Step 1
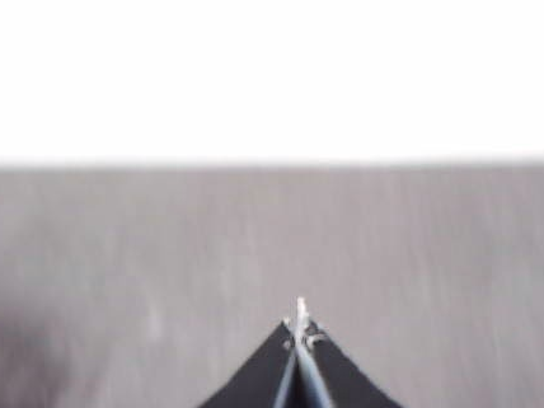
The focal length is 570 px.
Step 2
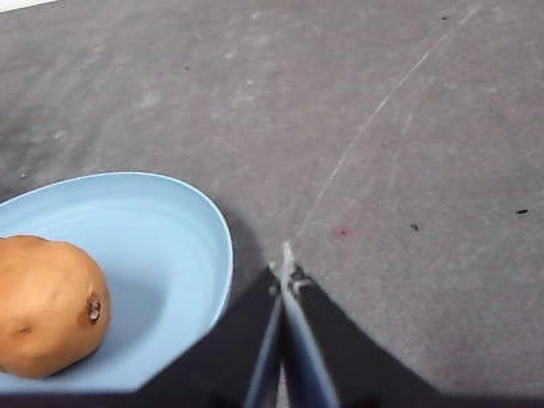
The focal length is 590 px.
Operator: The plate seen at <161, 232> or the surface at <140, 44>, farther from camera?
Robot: surface at <140, 44>
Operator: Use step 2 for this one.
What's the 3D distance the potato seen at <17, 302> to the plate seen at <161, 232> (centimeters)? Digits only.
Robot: 10.1
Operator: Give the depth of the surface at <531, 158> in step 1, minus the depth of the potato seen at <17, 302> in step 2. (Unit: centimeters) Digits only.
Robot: 52.3
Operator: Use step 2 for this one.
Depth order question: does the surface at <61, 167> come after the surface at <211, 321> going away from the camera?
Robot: Yes
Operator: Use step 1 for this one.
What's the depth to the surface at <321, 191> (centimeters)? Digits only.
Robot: 72.7
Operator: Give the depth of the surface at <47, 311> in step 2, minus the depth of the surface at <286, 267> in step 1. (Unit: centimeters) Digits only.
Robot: -36.3
